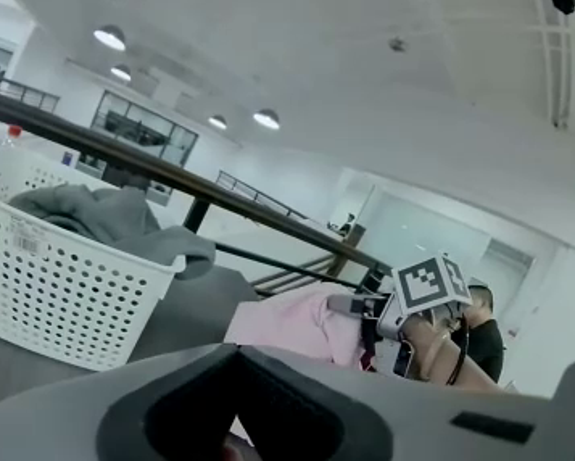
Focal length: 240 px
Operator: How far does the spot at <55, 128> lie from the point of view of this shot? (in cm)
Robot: About 48.3 centimetres from the camera.
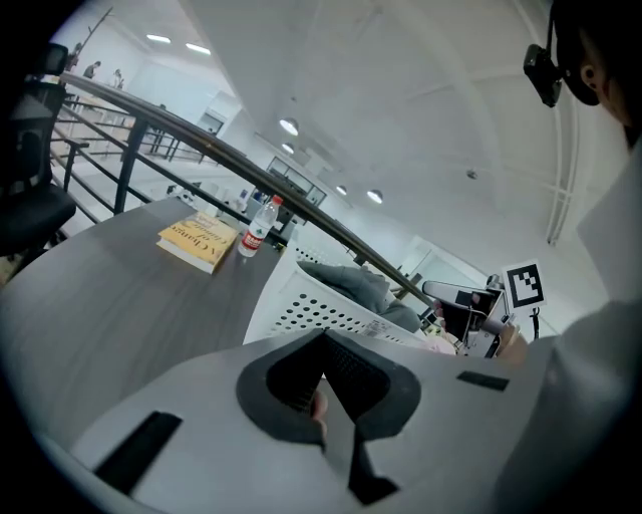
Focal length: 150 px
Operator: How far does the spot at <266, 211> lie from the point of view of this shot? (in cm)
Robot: About 45.1 centimetres from the camera.
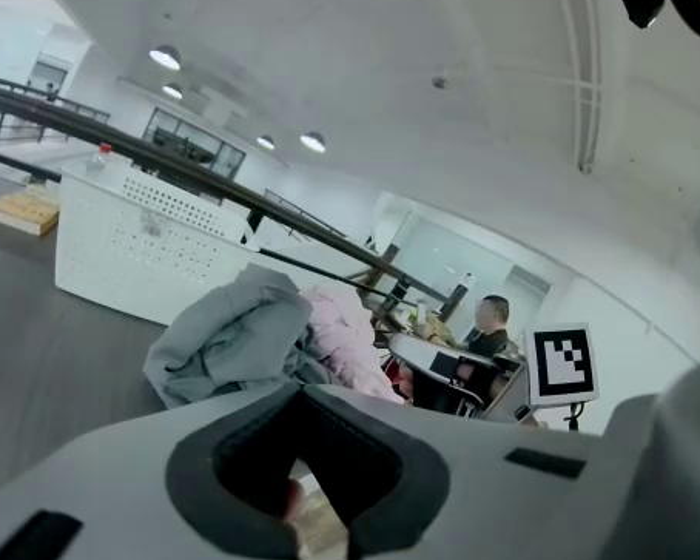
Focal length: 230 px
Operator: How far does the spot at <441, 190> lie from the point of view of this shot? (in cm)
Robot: About 371.0 centimetres from the camera.
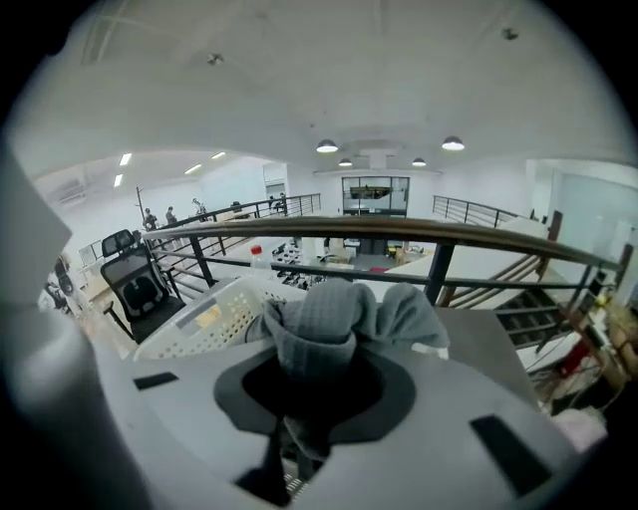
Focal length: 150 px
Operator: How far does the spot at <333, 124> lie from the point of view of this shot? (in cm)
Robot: About 334.4 centimetres from the camera.
